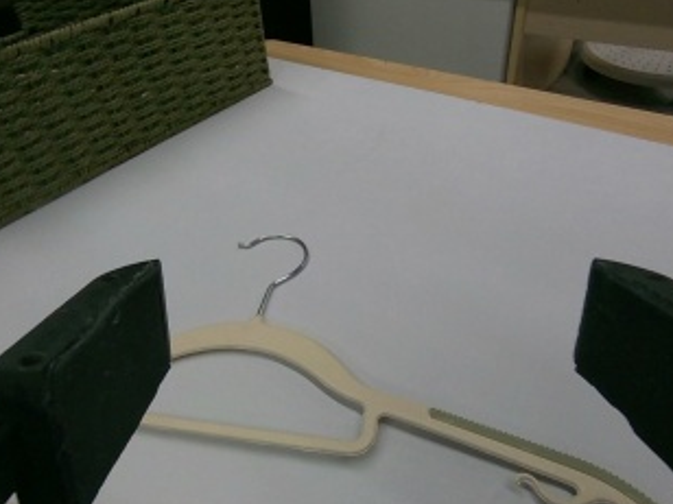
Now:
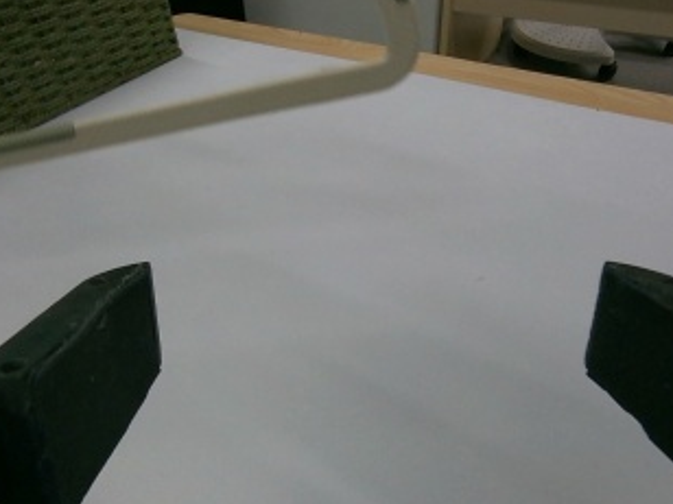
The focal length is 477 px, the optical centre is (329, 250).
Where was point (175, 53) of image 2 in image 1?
[266, 82]
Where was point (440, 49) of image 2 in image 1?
[507, 74]
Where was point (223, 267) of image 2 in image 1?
[337, 314]
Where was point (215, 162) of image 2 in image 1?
[316, 199]
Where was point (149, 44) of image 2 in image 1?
[244, 74]
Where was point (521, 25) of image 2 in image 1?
[592, 47]
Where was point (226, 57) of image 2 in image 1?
[316, 88]
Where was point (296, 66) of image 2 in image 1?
[388, 99]
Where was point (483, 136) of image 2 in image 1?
[599, 181]
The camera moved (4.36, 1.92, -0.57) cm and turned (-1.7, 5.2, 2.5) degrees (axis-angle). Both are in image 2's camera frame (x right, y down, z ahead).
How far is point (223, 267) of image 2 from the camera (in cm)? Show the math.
Same point in image 1: (337, 314)
Lens distortion: small
With the camera's turn undone = (337, 314) rotated by (1.7, -5.2, -2.5) degrees = (296, 300)
Parallax in x = 296 - 223 = 73 px
Pixels from centre = 296 - 329 = -33 px
Depth = (focal length * move right - pixels from centre * move ahead) / parallax = (477 * 4.36 - (-33) * (-0.57)) / 73 = (2079.72 - 18.81) / 73 = 2060.91 / 73 = 28.2 cm
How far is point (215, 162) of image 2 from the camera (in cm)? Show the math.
Same point in image 1: (316, 199)
Lens distortion: small
With the camera's turn undone = (316, 199) rotated by (1.7, -5.2, -2.5) degrees = (270, 186)
Parallax in x = 270 - 215 = 55 px
Pixels from centre = 270 - 329 = -59 px
Depth = (focal length * move right - pixels from centre * move ahead) / parallax = (477 * 4.36 - (-59) * (-0.57)) / 55 = (2079.72 - 33.63) / 55 = 2046.09 / 55 = 37.2 cm
